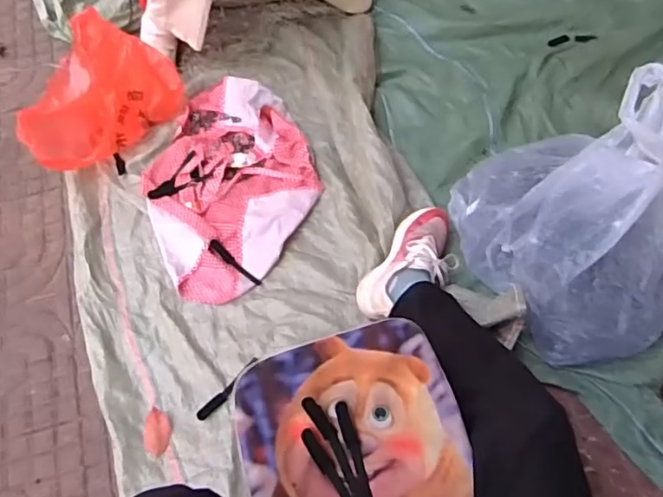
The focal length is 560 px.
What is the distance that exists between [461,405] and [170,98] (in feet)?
2.894

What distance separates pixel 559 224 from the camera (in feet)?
2.909

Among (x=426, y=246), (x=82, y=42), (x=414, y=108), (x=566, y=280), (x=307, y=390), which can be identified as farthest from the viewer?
(x=414, y=108)

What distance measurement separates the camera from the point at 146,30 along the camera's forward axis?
4.271 ft

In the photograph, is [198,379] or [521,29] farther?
[521,29]

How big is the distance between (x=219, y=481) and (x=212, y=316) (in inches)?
11.39

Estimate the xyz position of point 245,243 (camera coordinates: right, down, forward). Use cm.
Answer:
(-16.1, -0.7, 109.9)

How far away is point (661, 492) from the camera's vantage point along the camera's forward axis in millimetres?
849

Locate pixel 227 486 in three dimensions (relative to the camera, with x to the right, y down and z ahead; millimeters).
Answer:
(-162, 380, 887)

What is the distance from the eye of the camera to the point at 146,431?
93.2cm

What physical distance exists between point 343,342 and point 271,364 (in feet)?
0.316

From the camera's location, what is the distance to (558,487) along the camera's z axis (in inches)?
23.24

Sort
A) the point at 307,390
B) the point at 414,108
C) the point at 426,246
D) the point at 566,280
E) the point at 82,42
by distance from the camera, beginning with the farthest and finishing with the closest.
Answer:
the point at 414,108 > the point at 82,42 > the point at 426,246 > the point at 566,280 > the point at 307,390

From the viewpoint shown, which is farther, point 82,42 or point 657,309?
point 82,42

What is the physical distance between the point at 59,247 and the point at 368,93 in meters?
0.706

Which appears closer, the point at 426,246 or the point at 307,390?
the point at 307,390

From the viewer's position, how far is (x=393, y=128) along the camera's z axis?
122.8 cm

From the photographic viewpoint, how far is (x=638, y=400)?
919mm

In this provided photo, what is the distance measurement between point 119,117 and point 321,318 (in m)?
0.596

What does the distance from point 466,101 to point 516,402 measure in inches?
30.57

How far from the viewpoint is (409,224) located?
1017 mm

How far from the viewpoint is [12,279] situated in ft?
3.718

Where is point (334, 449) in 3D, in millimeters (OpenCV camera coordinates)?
(5, 243, 663)
